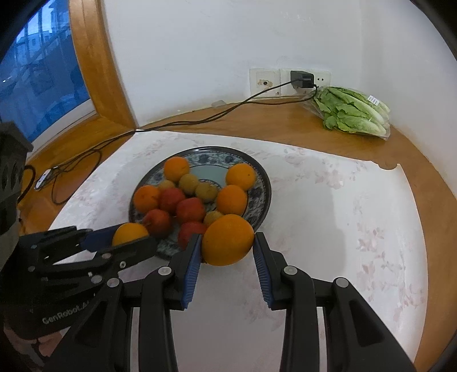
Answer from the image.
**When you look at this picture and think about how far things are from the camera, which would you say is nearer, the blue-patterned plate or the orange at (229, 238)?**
orange

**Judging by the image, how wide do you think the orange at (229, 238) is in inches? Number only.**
1.5

